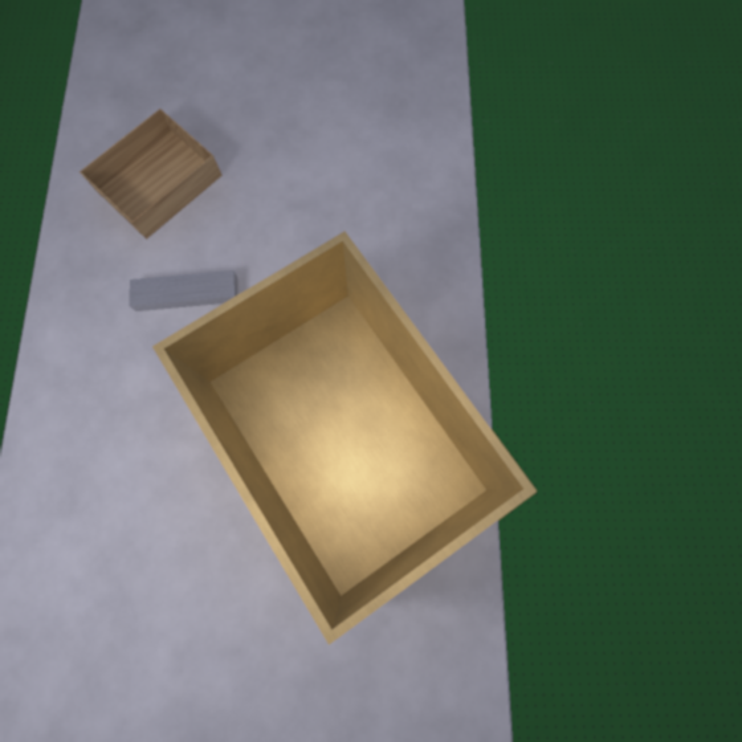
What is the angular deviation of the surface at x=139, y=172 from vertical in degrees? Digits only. 90
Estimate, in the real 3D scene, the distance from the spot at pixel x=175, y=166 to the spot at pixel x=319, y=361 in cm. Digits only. 31.3
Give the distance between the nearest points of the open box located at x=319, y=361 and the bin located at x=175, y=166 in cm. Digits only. 19.0
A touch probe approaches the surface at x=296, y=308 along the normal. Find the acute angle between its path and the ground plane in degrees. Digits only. 0
